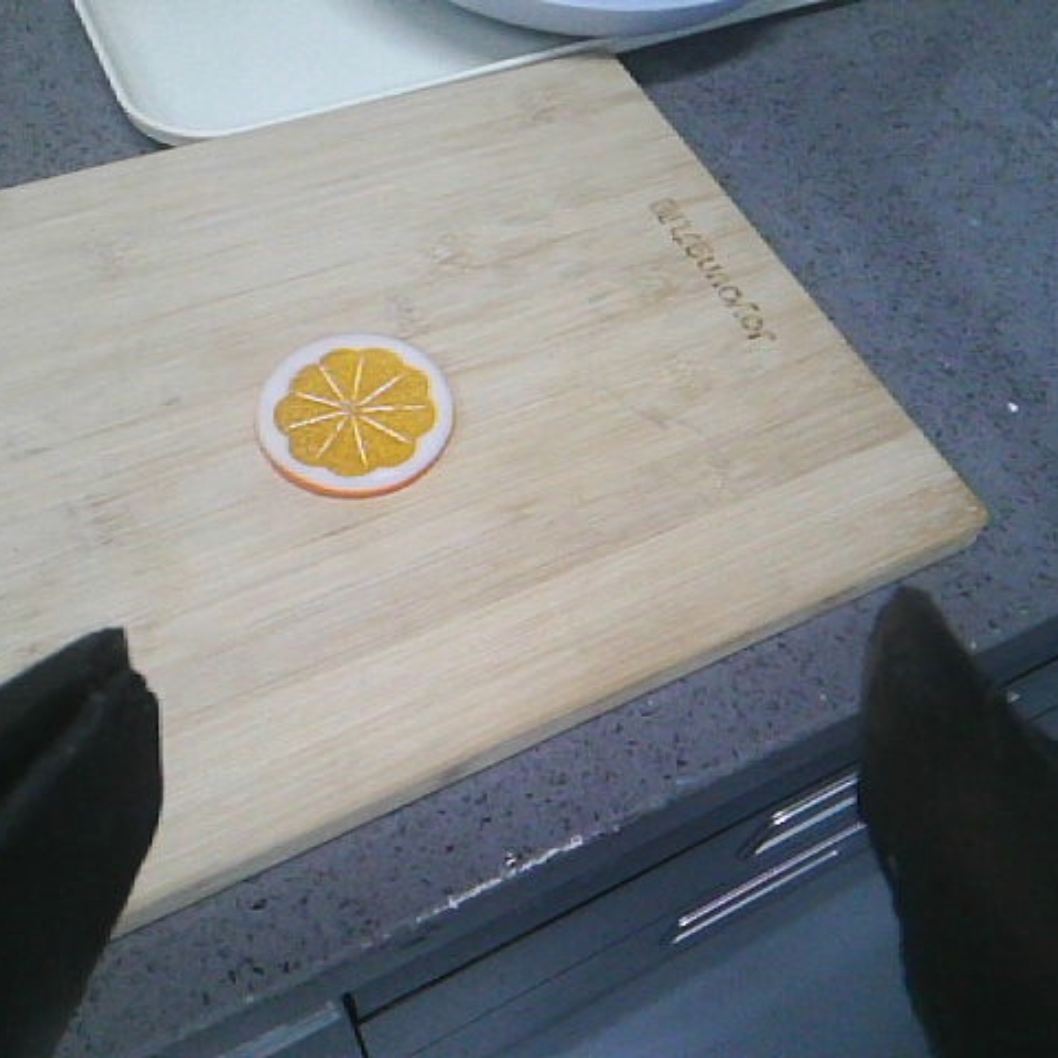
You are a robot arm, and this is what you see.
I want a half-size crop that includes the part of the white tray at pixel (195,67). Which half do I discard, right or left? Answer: right
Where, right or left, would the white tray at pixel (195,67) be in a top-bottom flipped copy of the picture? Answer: left
